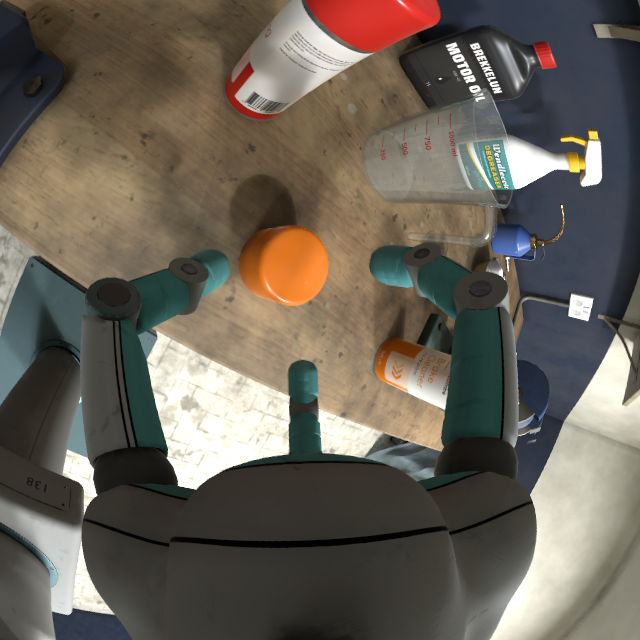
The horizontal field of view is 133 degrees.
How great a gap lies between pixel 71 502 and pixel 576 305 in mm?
1246

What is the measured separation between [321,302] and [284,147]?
0.162 metres

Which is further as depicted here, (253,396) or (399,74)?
(253,396)

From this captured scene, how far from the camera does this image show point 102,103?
119 mm

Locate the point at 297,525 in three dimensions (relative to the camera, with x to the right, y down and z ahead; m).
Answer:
(-0.002, 0.020, 0.022)

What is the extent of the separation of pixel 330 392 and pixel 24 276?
0.820m

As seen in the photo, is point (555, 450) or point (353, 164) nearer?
point (353, 164)

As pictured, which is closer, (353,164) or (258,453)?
(353,164)

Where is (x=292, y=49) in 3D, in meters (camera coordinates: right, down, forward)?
(-0.017, -0.163, 0.109)

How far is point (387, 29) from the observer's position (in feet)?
0.266

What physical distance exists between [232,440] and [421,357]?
4.041 ft

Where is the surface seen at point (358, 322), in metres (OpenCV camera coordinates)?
(0.046, 0.003, 0.330)

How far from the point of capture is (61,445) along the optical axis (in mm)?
299

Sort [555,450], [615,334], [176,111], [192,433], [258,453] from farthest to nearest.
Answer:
[555,450]
[258,453]
[192,433]
[615,334]
[176,111]

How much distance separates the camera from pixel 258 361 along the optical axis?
0.260 meters

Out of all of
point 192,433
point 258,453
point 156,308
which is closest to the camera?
point 156,308

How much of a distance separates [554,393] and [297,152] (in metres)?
2.098

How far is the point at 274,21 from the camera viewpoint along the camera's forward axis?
0.098 m

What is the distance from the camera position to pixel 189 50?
5.53 inches

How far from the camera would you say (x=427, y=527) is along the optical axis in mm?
24

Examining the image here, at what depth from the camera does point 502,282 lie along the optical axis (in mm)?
84

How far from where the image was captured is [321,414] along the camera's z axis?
1.586 meters

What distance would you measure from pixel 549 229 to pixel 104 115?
2.836 feet
